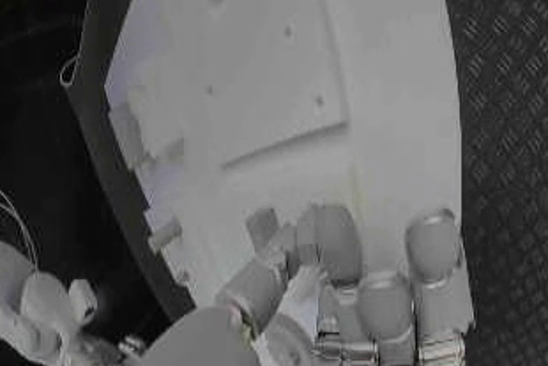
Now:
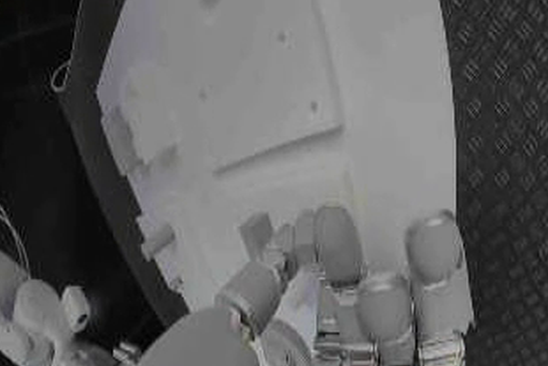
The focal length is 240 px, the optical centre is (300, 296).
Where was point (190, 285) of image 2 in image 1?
[196, 279]
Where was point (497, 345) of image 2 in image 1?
[502, 344]
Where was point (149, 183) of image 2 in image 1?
[156, 177]
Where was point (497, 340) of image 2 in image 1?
[502, 339]
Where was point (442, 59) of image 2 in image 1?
[447, 55]
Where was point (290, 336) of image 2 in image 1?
[294, 331]
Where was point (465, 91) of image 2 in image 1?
[470, 86]
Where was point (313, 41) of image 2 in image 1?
[318, 37]
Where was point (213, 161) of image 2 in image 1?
[219, 156]
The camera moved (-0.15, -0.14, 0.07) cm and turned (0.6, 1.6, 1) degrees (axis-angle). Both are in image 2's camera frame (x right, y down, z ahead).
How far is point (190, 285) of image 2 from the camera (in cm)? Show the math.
Match in image 1: (196, 279)
Lens distortion: too large to triangulate
Depth by eye ≈ 30.2 cm
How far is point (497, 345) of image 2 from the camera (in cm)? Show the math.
Match in image 1: (502, 344)
Lens distortion: too large to triangulate
Depth by eye ≈ 11.5 cm
